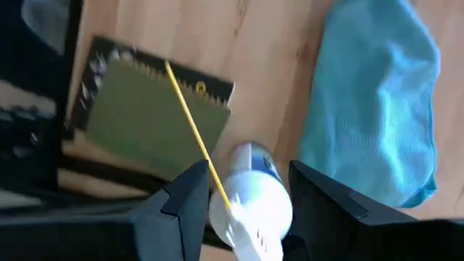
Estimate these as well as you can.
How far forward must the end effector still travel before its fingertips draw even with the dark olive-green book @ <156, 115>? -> 20.9 cm along the approach axis.
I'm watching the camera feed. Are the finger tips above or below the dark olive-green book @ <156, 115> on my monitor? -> In the photo, the finger tips are below the dark olive-green book @ <156, 115>.
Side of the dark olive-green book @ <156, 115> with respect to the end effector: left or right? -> Confirmed: left.
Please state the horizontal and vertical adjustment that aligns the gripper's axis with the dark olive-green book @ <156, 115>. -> You'd move 11.2 cm left and 3.6 cm down.
